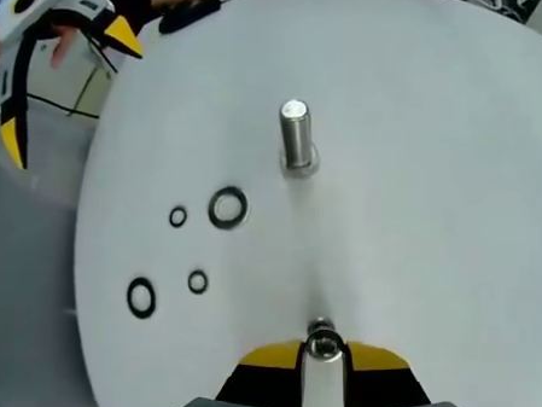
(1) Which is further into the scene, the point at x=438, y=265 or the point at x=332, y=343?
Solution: The point at x=438, y=265
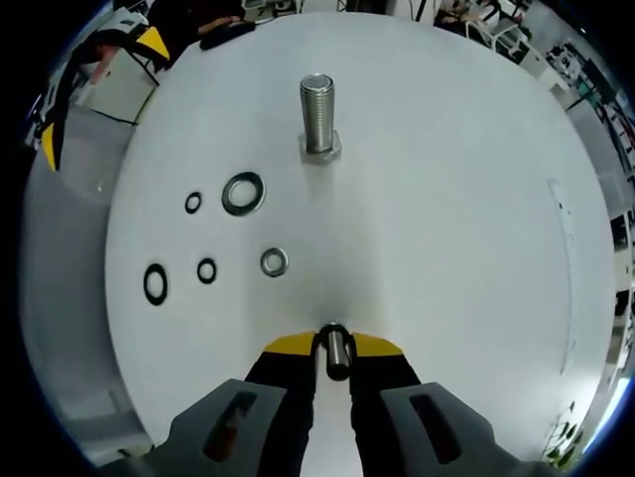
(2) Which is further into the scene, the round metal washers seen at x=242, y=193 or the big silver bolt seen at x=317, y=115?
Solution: The round metal washers
